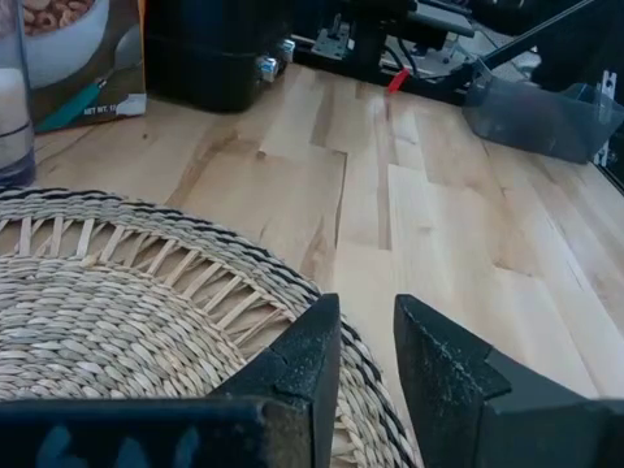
closer: the spot at pixel [369, 55] or the spot at pixel [204, 86] ... the spot at pixel [204, 86]
which nearer the spot at pixel [242, 94] or the spot at pixel [616, 168] ... the spot at pixel [242, 94]
measured depth of the spot at pixel [248, 78] ... 47 centimeters
the spot at pixel [77, 209]/the spot at pixel [302, 230] farther from lens ... the spot at pixel [302, 230]
direct distance the spot at pixel [616, 168]–the spot at pixel [242, 94] ... 66 centimeters
the spot at pixel [248, 78] ↔ the spot at pixel [204, 86] distance ... 5 centimeters
